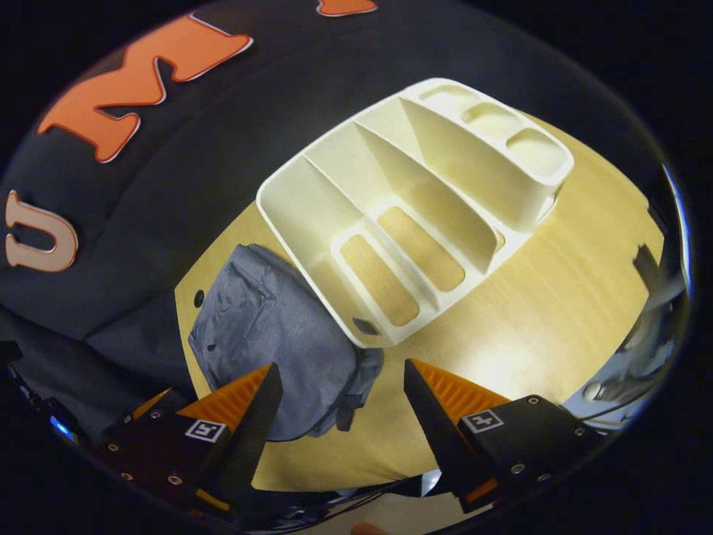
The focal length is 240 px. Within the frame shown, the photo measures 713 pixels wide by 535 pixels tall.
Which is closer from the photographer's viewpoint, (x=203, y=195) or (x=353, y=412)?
(x=353, y=412)

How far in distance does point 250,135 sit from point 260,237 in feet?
0.895

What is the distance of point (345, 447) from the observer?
0.251m

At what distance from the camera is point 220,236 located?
0.590m

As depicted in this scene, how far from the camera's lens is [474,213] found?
0.211m

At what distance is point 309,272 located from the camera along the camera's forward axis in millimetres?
251

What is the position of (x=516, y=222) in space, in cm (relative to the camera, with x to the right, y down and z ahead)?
(23.7, -7.5, 28.7)

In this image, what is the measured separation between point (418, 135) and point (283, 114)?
1.008ft

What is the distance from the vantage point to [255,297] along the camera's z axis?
1.227 feet

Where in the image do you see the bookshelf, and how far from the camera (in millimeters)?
[412, 208], 378 millimeters

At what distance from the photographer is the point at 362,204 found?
0.378 meters

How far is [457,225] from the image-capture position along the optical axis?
279 millimetres

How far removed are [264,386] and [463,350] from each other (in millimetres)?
258

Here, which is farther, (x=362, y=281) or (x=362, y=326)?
(x=362, y=281)

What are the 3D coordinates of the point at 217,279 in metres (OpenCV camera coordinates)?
(-0.282, 0.027, 0.428)

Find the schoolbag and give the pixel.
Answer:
[278, 334]

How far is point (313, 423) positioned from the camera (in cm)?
25.4

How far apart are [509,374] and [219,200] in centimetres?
70.8

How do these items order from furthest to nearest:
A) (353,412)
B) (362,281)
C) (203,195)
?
(203,195)
(362,281)
(353,412)
